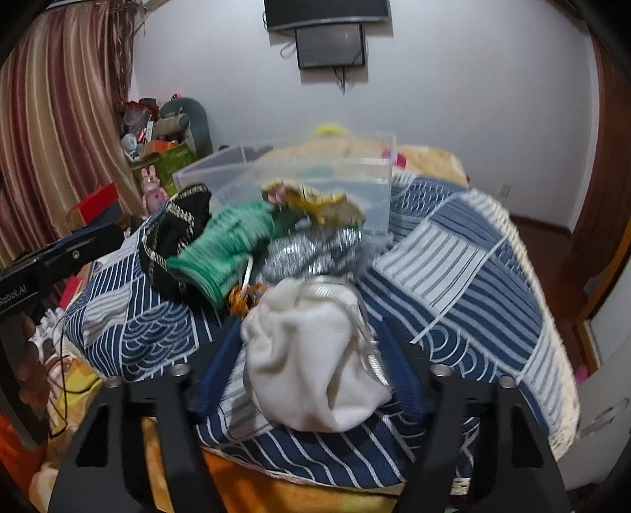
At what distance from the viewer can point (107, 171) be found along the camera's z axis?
1.220m

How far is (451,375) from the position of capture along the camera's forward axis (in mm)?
65

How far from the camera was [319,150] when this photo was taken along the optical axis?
0.345 meters

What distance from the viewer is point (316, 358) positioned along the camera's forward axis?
0.087 m

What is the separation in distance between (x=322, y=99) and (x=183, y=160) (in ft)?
3.333

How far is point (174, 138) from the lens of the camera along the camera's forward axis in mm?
1446

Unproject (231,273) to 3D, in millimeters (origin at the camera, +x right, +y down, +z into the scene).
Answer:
(-50, 7, 154)

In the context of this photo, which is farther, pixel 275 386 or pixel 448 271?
pixel 448 271

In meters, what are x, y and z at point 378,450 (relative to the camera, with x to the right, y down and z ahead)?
(0.035, 0.095, 0.092)

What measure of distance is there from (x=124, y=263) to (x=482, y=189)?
1897mm

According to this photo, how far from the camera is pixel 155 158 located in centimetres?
127.0

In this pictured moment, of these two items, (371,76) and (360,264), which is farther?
(371,76)

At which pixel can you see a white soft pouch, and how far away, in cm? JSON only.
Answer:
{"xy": [311, 355], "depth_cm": 8.7}

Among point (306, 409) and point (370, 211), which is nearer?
point (306, 409)

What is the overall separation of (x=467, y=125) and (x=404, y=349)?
65.44 inches

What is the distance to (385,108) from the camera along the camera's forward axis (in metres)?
1.219

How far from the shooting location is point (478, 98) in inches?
37.86

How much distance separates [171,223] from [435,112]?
157.3 centimetres
